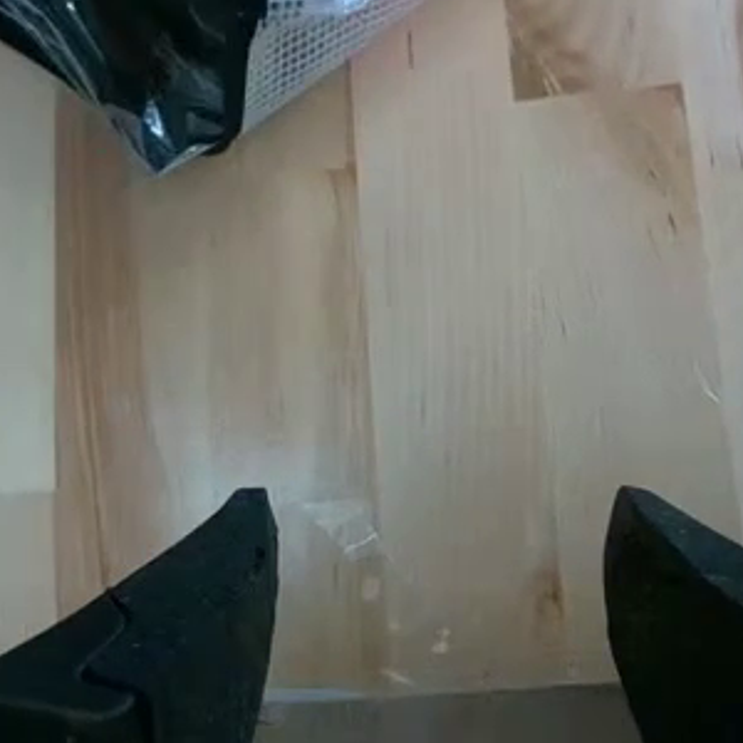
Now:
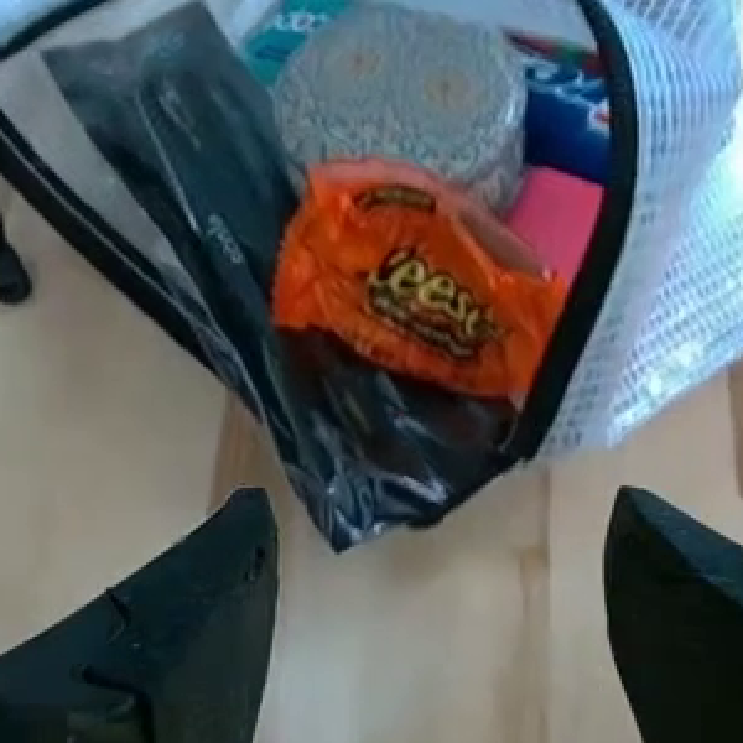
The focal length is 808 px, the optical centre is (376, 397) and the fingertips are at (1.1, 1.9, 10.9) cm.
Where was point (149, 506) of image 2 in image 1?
[1, 199]
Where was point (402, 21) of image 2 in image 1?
out of view
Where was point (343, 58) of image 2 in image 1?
out of view
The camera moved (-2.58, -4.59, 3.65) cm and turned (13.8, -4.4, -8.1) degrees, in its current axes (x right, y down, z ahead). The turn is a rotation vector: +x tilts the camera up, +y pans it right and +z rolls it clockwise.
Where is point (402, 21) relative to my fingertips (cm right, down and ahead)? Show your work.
In image 1: out of view, so can't triangulate
Depth ≈ 19.4 cm
Right of the camera = (x − centre x) × depth ÷ focal length = (402 − 376) × 19.4 ÷ 808 = 0.6 cm
Down from the camera = (y − centre y) × depth ÷ focal length = (21 − 397) × 19.4 ÷ 808 = -9.0 cm
From the fingertips = (right, down, depth) − fingertips = (0.6, -9.0, 19.4) − (1.1, 1.9, 10.9) = (-0.5, -10.9, 8.5) cm
Between the fingers? no
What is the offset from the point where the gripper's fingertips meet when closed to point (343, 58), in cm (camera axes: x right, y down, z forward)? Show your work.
In image 1: out of view, so can't triangulate
Depth ≈ 19.4 cm
Right of the camera = (x − centre x) × depth ÷ focal length = (343 − 376) × 19.4 ÷ 808 = -0.8 cm
Down from the camera = (y − centre y) × depth ÷ focal length = (58 − 397) × 19.4 ÷ 808 = -8.1 cm
From the fingertips = (right, down, depth) − fingertips = (-0.8, -8.1, 19.4) − (1.1, 1.9, 10.9) = (-1.9, -10.0, 8.5) cm
Between the fingers? no
